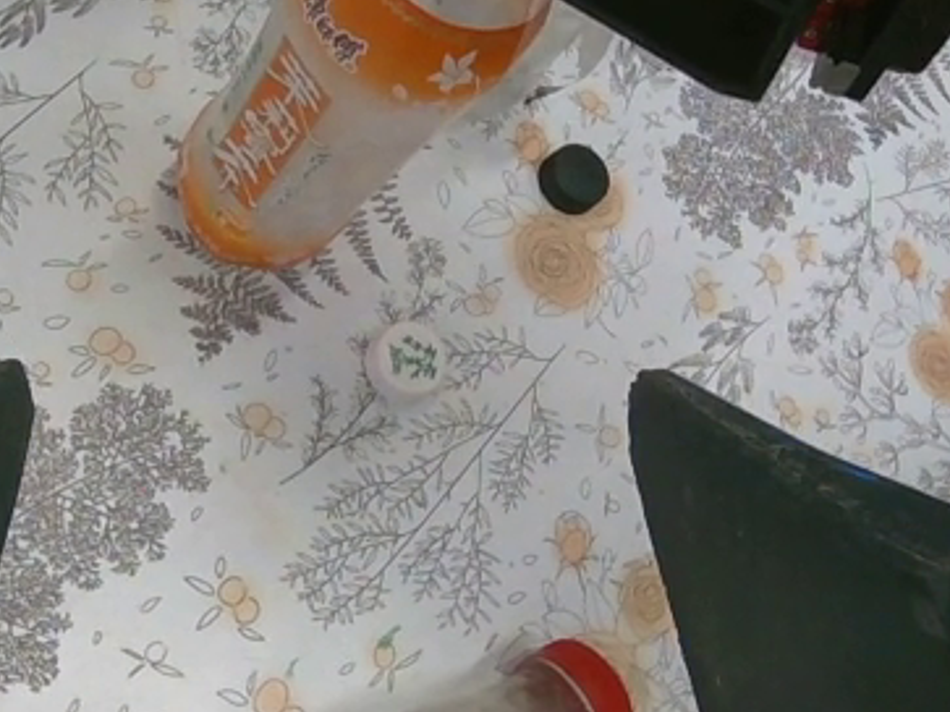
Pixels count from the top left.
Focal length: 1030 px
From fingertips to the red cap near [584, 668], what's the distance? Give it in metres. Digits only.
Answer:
0.239
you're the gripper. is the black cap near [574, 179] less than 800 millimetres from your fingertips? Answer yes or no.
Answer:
yes
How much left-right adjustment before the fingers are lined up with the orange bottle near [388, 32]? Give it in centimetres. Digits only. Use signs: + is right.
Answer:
1.3
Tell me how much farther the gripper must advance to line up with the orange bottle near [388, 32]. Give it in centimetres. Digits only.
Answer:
11.9
